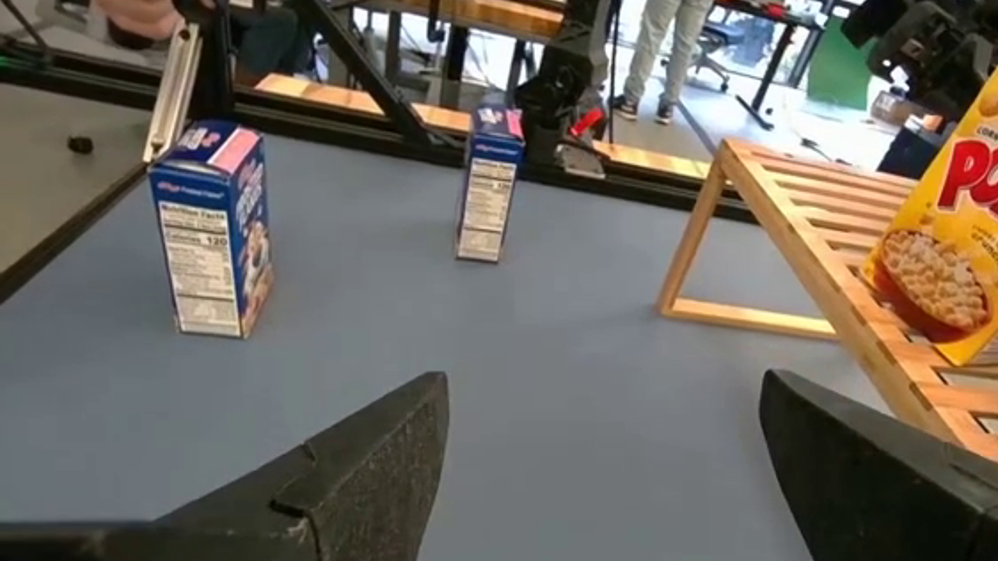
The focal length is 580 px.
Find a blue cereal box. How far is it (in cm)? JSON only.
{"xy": [206, 174], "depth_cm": 32.2}
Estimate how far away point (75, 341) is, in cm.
35.8
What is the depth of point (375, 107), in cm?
73.2
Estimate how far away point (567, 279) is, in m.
0.551
